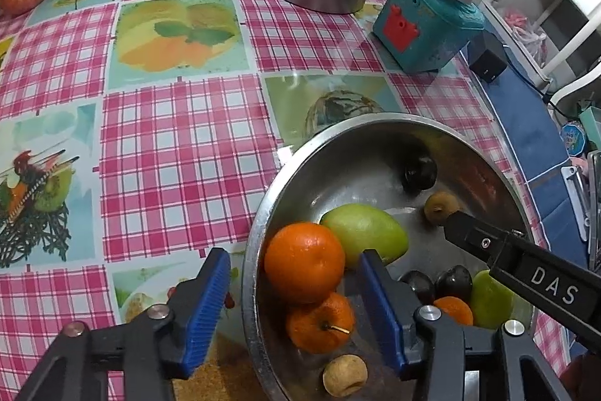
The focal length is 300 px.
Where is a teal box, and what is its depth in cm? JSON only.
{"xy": [426, 32], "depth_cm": 22.0}
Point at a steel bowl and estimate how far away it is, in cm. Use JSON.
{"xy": [363, 135], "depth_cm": 19.0}
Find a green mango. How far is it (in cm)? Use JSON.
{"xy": [366, 234], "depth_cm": 15.4}
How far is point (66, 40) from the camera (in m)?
0.196
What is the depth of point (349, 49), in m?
0.261
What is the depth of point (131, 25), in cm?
21.6
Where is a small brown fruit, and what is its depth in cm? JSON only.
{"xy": [441, 206], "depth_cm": 19.5}
